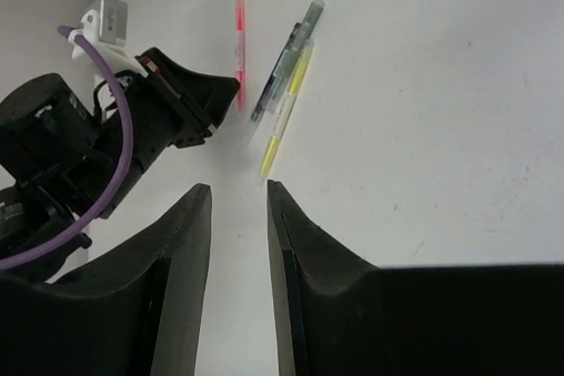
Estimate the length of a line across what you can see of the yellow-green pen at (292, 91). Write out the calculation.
Actual span ≈ 14.8 cm
Opposite edges: (261, 180), (310, 41)
Span in pixels = sqrt((310 - 261)^2 + (180 - 41)^2) = 147 px
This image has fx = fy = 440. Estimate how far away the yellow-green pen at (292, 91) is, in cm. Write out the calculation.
Depth = focal length * actual span / span in pixels = 440 * 14.8 / 147 = 44.3 cm
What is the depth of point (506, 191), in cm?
27.7
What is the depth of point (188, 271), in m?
0.103
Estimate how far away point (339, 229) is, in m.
0.376
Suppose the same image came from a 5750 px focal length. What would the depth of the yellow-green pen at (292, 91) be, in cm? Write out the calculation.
Depth = focal length * actual span / span in pixels = 5750 * 14.8 / 147 = 578.9 cm
